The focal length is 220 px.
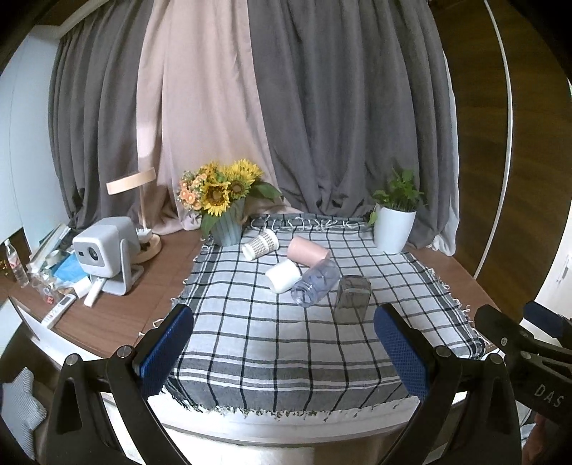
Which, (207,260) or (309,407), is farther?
(207,260)

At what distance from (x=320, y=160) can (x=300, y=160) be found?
0.234 feet

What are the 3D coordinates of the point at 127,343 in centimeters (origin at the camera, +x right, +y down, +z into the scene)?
(-33.7, 22.0, 35.2)

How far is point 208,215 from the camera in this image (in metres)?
0.602

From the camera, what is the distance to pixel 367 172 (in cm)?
77.2

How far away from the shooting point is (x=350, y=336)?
39.6 cm

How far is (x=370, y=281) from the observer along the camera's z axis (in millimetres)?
552

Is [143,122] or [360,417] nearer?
[360,417]

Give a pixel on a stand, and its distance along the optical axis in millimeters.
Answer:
[127, 269], 479 millimeters

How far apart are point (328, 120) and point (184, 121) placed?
0.489 meters

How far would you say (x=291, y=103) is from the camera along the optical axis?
23.48 inches

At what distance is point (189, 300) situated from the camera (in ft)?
1.592

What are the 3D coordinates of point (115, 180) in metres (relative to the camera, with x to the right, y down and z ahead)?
(-0.495, -0.184, 0.492)

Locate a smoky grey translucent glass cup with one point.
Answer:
(353, 298)

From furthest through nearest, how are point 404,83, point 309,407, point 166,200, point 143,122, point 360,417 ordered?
1. point 166,200
2. point 143,122
3. point 404,83
4. point 360,417
5. point 309,407

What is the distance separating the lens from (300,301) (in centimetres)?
47.5

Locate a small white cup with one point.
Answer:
(283,275)

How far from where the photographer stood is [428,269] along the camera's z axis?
56.9 cm

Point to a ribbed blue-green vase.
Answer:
(230, 213)

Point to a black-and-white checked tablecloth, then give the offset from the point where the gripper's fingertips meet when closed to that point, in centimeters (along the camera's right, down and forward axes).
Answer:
(286,343), offset (0.7, 15.8, 25.8)

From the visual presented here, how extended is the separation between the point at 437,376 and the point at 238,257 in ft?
2.087

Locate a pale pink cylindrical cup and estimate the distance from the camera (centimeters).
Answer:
[307,250], 59.2 centimeters

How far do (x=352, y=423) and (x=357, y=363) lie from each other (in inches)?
9.89
